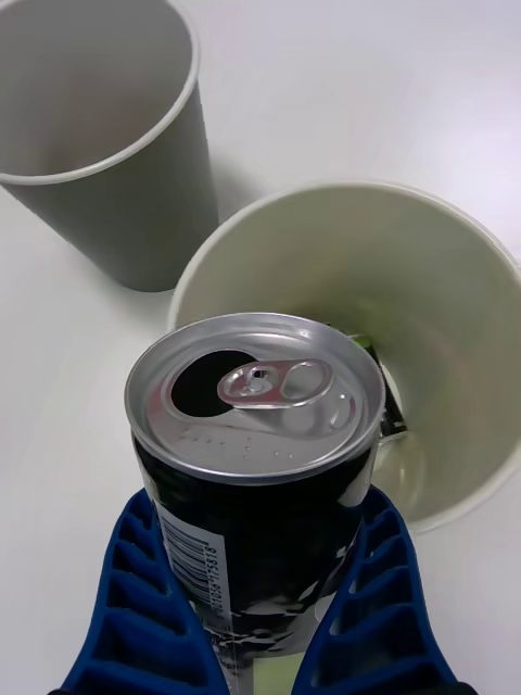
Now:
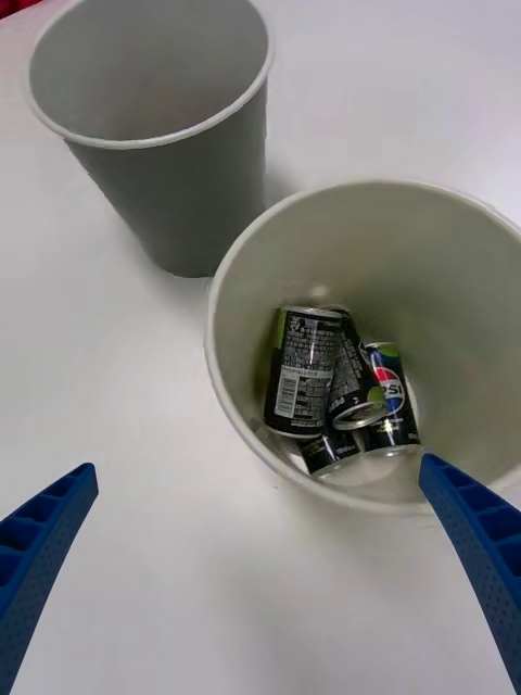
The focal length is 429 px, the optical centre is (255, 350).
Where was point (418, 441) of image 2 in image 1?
[405, 427]
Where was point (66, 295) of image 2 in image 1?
[29, 329]
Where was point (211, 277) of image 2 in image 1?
[173, 288]
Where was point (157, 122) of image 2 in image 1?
[91, 138]
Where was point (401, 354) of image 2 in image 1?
[374, 343]
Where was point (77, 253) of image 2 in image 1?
[33, 283]
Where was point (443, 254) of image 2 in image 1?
[397, 247]
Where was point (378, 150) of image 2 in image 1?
[325, 131]
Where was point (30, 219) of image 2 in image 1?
out of view
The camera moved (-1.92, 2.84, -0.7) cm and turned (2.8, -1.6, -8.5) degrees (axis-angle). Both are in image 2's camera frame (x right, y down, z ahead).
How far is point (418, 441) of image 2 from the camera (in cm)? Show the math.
Same point in image 1: (405, 427)
Lens distortion: small
With the camera's turn undone = (405, 427) rotated by (-2.8, 1.6, 8.5) degrees = (405, 472)
Shift in y = 472 - 441 = 31 px
Pixels from centre = 472 - 350 = 122 px
Depth = (focal length × move down - pixels from centre × move ahead) / shift = (429 × 2.84 - 122 × (-0.7)) / 31 = (1218.36 - (-85.4)) / 31 = 1303.76 / 31 = 42.1 cm
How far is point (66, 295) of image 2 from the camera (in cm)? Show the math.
Same point in image 1: (29, 329)
Lens distortion: small
With the camera's turn undone = (29, 329) rotated by (-2.8, 1.6, 8.5) degrees = (49, 318)
Shift in y = 318 - 295 = 23 px
Pixels from centre = 318 - 350 = -32 px
Depth = (focal length × move down - pixels from centre × move ahead) / shift = (429 × 2.84 - (-32) × (-0.7)) / 23 = (1218.36 - 22.4) / 23 = 1195.96 / 23 = 52.0 cm
